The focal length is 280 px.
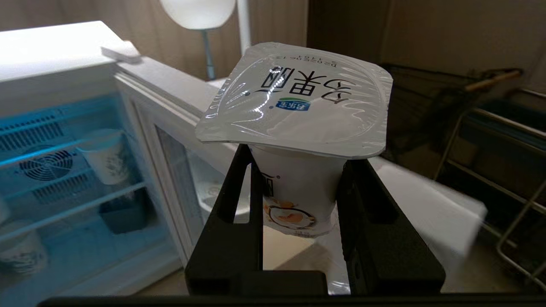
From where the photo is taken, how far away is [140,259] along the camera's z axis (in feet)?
1.94

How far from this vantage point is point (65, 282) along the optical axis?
54.7cm

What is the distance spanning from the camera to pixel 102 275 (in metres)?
0.56

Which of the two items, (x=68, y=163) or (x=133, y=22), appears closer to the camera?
(x=68, y=163)

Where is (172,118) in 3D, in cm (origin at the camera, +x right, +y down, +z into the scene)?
(-9.6, -3.4, 26.2)

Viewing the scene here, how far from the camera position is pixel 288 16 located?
1185 mm

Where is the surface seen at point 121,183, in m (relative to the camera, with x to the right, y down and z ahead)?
(-0.307, 0.059, 0.557)

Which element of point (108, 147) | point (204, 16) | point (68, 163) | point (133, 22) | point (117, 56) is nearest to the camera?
point (117, 56)

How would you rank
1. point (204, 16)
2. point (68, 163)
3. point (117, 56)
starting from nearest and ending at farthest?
point (117, 56) → point (68, 163) → point (204, 16)

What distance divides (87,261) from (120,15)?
686mm

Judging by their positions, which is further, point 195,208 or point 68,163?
point 68,163

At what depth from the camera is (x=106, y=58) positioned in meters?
0.36

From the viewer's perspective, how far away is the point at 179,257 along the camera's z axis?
1.952 ft

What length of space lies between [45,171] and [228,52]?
748 millimetres

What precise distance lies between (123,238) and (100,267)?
0.238 ft

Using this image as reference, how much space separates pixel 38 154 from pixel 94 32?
0.26 meters

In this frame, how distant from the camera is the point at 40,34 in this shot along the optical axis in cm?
48.4

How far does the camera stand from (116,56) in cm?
34.9

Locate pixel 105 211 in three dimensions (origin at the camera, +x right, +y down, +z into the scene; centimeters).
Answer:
(-36.7, 12.4, 60.1)

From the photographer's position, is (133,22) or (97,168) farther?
(133,22)

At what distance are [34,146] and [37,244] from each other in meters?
0.20

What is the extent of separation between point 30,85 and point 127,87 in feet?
0.35

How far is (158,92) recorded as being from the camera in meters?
0.28
